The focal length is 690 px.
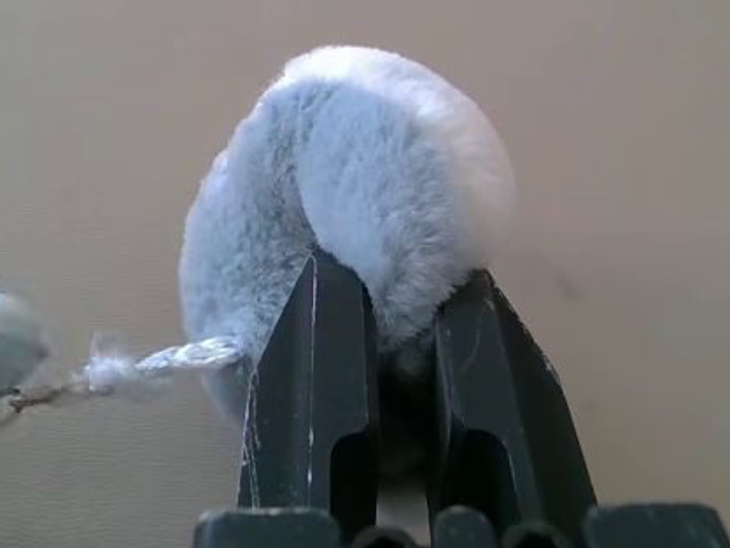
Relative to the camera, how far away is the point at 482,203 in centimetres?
10.0

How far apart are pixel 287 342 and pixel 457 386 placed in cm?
2.3

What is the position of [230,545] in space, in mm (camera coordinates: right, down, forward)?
(-12, 23, 61)

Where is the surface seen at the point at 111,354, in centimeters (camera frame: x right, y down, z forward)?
(-5.4, 1.7, 14.5)

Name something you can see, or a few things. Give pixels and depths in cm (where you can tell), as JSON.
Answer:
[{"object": "cord", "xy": [174, 361]}, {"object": "plush pom-pom", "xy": [359, 147], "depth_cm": 10.5}]

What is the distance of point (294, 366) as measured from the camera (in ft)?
0.295

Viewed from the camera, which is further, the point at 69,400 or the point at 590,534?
the point at 69,400

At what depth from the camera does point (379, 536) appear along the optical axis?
0.065 metres

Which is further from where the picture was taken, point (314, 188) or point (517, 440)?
point (314, 188)

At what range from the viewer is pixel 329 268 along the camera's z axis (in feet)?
0.346

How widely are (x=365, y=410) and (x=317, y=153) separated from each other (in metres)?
0.045

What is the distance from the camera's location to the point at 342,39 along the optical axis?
0.191 meters

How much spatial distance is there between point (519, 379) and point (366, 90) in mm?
49

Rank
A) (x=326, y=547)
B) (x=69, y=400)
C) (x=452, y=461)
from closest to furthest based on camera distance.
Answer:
1. (x=326, y=547)
2. (x=452, y=461)
3. (x=69, y=400)

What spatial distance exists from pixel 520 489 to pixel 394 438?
0.032m

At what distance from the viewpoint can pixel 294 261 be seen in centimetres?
11.7

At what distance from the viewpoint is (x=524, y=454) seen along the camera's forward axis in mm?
78

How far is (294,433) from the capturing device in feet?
0.266
